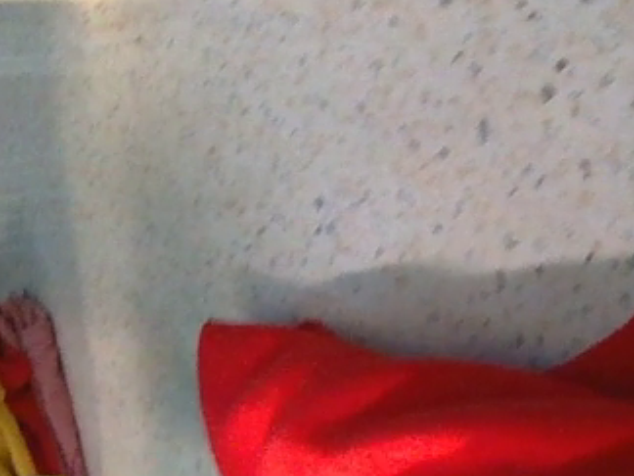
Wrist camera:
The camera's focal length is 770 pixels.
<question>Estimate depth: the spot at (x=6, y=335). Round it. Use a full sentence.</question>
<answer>The distance between the camera and the spot at (x=6, y=335) comes out to 50 cm.</answer>
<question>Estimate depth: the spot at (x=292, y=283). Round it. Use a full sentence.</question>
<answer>The distance between the camera and the spot at (x=292, y=283) comes out to 25 cm.</answer>
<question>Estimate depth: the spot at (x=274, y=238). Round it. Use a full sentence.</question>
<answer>The distance between the camera and the spot at (x=274, y=238) comes out to 26 cm.</answer>
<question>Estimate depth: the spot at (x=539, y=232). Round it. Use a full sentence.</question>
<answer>The distance between the camera and the spot at (x=539, y=232) comes out to 16 cm.</answer>
